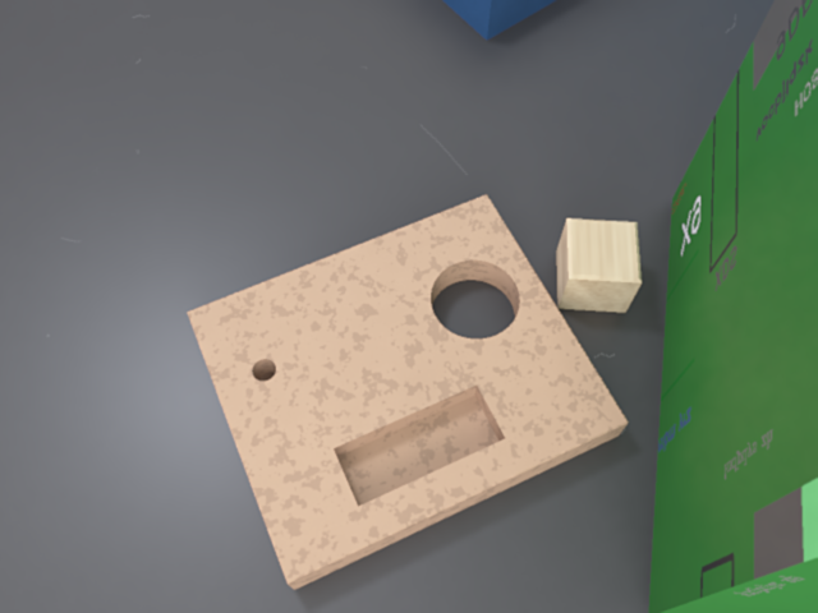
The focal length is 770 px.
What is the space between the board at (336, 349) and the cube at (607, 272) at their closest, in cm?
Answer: 0.5
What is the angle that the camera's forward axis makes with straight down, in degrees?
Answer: 27
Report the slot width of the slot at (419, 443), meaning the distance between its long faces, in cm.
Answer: 2.0
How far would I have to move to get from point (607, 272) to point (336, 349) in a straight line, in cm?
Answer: 9.5
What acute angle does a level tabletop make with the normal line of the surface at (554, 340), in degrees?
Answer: 90
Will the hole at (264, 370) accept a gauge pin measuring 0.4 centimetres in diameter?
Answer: yep
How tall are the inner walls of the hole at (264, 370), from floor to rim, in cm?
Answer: 1.2
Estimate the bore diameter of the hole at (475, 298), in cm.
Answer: 3.1
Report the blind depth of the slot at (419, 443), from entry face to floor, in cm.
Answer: 1.0
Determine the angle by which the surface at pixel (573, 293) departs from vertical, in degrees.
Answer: 0
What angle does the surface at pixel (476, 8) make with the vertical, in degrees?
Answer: 0
